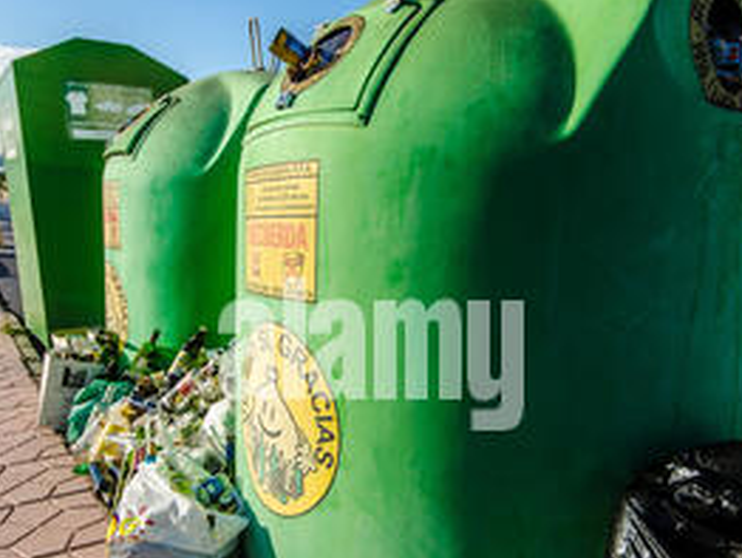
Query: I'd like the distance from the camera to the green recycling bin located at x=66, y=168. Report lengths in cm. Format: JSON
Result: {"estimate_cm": 448.3}
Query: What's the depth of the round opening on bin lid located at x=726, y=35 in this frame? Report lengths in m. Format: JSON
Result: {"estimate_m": 1.568}
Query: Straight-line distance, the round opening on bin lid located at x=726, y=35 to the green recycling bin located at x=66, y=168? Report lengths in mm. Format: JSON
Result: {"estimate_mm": 3811}
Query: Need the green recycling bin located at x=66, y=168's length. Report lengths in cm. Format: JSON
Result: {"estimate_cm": 169.9}
